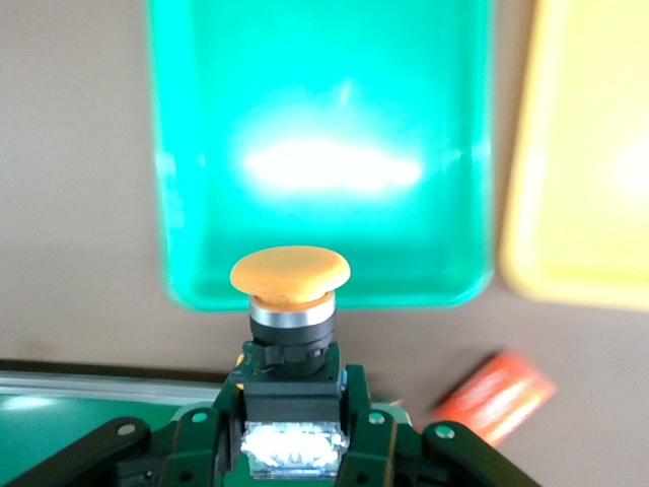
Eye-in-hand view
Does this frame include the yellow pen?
no

Give a pixel on a yellow-capped button, and its distance along the optical axis in millimetres. Not visible? Then just say "N/A".
(289,276), 130 mm

